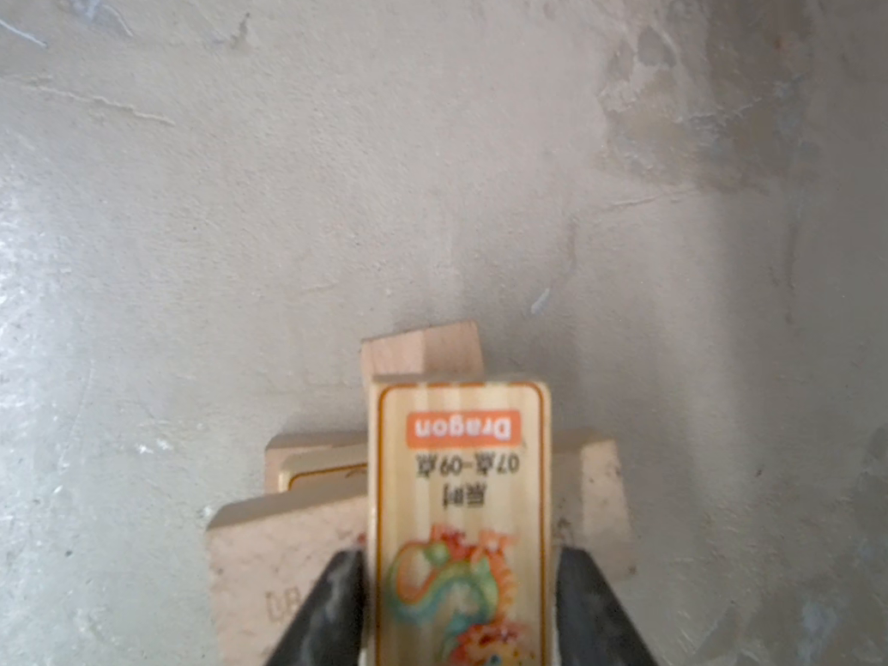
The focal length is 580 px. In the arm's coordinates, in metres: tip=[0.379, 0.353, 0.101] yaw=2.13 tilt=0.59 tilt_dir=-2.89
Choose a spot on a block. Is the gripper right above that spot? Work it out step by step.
Block: at (462, 573)
Where the gripper would land: (454, 594)
Error right in the image ~ 0.000 m
Error up in the image ~ 0.005 m
Image right, in the arm's axes = (cos(yaw), sin(yaw)) = (cos(2.13), sin(2.13)) = (-0.531, 0.848)
Image up, in the arm's axes = (-sin(yaw), cos(yaw)) = (-0.848, -0.531)
Move = error right * image right + error up * image up = 0.000 * (-0.531, 0.848) + 0.005 * (-0.848, -0.531) = (-0.004, -0.003) m
Goal = tip + move = (0.379, 0.353) + (-0.004, -0.003) = (0.375, 0.350) m
Length of the move = sqrt((-0.004)**2 + (-0.003)**2) = 0.005 m
Lined up (within 0.02 m)? 0.005 < 0.02, so yes
